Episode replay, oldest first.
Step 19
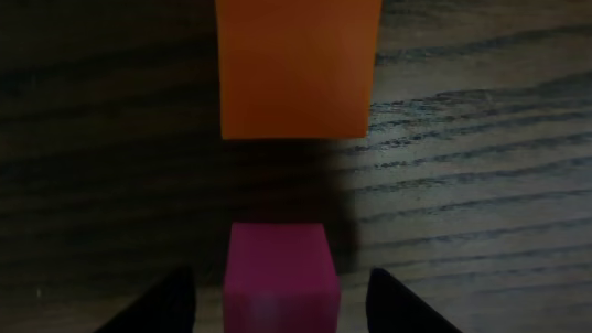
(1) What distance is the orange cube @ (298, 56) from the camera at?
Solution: roughly 6.5 cm
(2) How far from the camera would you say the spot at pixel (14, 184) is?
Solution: roughly 8.7 cm
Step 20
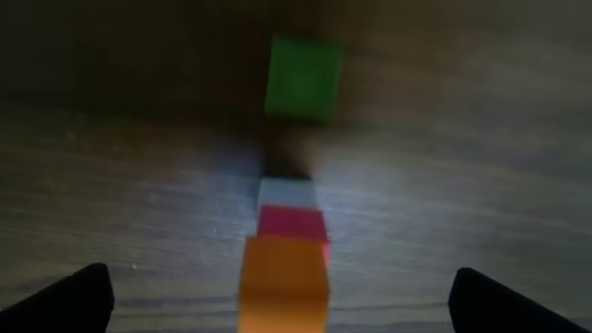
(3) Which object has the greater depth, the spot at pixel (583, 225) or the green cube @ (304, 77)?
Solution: the spot at pixel (583, 225)
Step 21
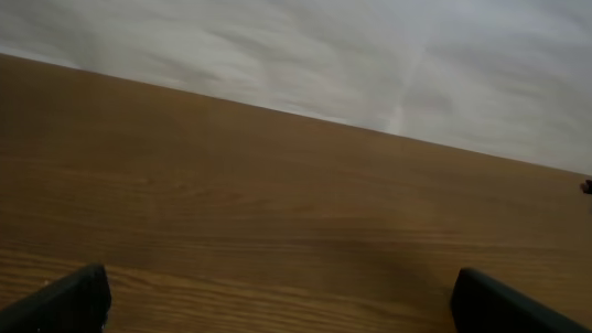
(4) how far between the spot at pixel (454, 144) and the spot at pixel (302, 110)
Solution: roughly 30.6 cm
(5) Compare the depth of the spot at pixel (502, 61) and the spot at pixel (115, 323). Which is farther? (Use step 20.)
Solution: the spot at pixel (115, 323)
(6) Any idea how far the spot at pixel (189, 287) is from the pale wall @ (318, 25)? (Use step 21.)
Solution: roughly 44.4 cm
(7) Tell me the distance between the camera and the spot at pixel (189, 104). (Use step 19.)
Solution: roughly 8.4 cm
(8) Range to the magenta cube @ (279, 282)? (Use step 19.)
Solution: roughly 7.8 cm
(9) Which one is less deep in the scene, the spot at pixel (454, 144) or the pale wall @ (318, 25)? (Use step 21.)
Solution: the pale wall @ (318, 25)
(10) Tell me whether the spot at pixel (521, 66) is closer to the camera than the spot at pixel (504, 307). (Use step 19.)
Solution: yes
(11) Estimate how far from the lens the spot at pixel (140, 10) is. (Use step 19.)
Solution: roughly 7.4 cm
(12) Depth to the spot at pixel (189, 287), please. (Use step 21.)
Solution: roughly 28.6 cm
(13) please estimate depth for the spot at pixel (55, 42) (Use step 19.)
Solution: roughly 7.5 cm
